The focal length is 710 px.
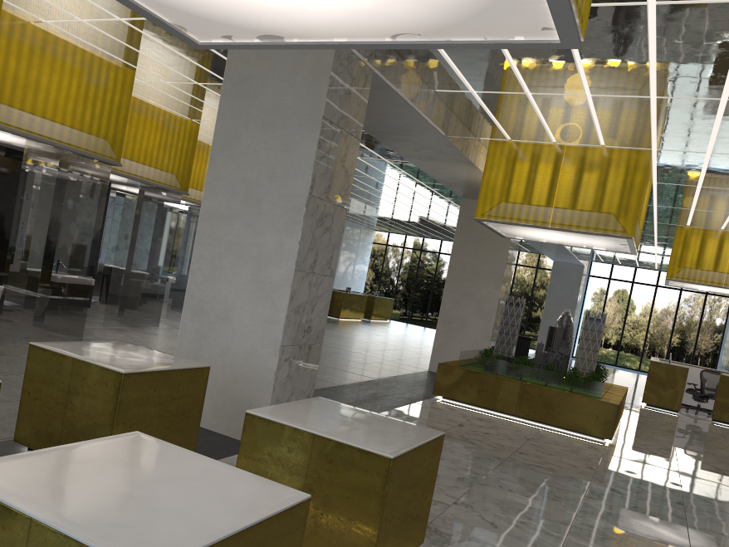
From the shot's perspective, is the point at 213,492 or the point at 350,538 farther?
the point at 350,538

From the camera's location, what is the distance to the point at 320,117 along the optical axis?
921cm

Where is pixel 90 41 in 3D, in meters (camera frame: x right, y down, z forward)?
(-5.08, -4.38, 12.70)

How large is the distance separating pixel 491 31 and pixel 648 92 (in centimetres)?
764

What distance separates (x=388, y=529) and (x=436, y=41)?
12.0 ft

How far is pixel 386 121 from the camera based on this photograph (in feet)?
44.6

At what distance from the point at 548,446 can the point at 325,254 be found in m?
6.49

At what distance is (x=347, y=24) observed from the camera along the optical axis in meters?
5.10

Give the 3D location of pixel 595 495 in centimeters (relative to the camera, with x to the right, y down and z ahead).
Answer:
(314, 313, 1077)

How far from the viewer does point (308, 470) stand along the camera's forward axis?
5610 millimetres

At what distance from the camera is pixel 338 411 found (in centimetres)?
668

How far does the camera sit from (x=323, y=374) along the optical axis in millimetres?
16973

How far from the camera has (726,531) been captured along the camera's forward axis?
1044cm

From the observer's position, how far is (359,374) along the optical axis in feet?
60.1

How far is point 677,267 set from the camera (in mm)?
25308

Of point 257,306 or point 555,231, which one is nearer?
point 257,306

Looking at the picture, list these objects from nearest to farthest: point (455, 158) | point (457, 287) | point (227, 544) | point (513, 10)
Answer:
point (227, 544), point (513, 10), point (455, 158), point (457, 287)

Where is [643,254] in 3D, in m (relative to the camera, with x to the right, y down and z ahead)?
(12.73, -0.86, 36.82)

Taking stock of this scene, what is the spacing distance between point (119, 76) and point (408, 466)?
11327 mm

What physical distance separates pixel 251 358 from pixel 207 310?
96cm

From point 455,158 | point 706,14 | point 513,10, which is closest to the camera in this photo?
point 513,10

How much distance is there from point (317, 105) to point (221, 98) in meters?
1.49
